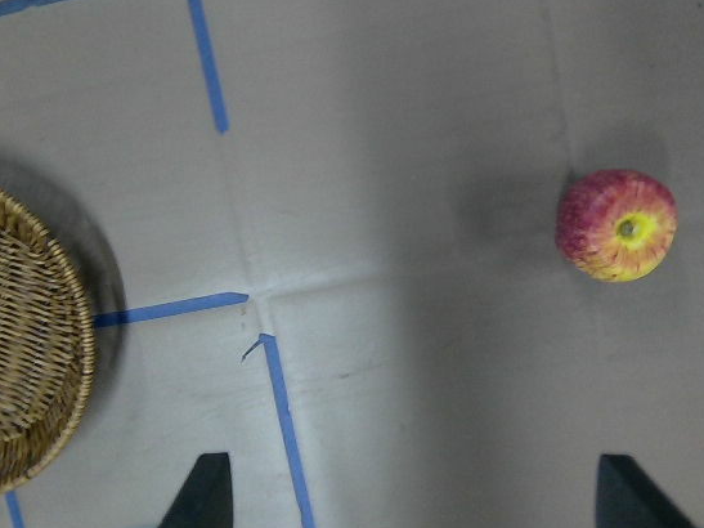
Input: How far is the spot at pixel (104, 408) away from the spot at pixel (557, 273), in millimeters? Leave out the unit.
Output: 350
Input: How far does the camera sit from the spot at pixel (294, 53), in millimeters? Leave out the unit.
Output: 409
Input: At what distance from the camera does the spot at pixel (43, 263) appear, in millimeters? Leave out the unit.
Output: 437
